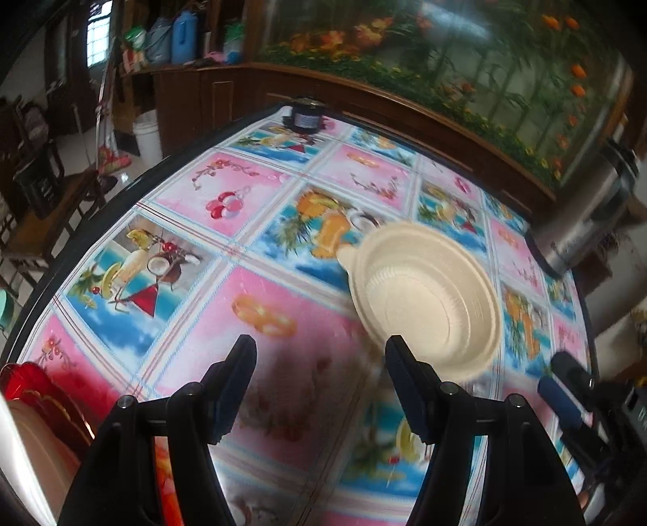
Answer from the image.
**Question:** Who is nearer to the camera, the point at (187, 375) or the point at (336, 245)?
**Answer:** The point at (187, 375).

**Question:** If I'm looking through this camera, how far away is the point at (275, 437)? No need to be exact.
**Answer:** 14 centimetres.

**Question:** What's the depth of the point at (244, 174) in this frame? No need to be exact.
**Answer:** 28 centimetres.

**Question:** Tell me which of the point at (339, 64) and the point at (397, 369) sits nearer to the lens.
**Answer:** The point at (397, 369).

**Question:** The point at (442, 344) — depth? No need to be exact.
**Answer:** 20 centimetres.

